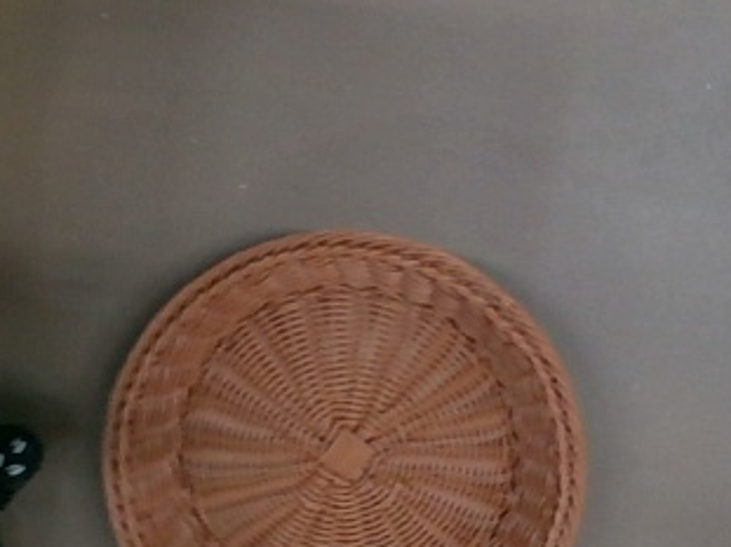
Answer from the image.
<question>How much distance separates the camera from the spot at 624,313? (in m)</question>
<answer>0.586 m</answer>
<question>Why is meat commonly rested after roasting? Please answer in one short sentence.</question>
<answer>Resting helps the meat to retain its juices when it is carved.</answer>
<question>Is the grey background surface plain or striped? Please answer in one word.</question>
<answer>Plain</answer>
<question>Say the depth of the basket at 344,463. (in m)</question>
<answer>0.583 m</answer>
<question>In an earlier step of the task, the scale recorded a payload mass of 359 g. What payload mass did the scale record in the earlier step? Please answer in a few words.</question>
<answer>A mass of 359 g</answer>
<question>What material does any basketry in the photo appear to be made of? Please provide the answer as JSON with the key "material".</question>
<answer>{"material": "wicker"}</answer>
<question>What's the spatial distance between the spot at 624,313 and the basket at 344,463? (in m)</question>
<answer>0.205 m</answer>
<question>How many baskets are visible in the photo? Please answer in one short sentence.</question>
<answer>There is one basket visible in the photo.</answer>
